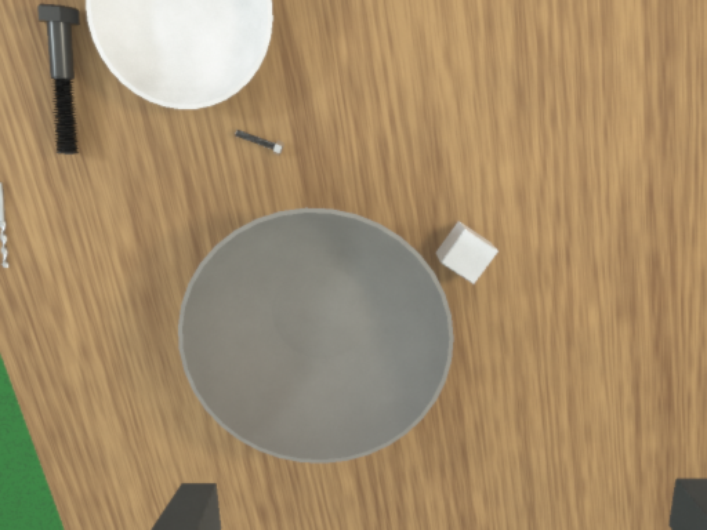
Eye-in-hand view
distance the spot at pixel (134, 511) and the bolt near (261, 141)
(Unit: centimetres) 35.3
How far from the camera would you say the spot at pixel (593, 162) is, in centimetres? 43.8
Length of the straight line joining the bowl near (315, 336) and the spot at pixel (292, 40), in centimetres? 22.5
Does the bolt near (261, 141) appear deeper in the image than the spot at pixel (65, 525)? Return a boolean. false
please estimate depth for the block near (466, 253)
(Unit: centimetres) 42.7
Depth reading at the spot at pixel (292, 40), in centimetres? 41.7
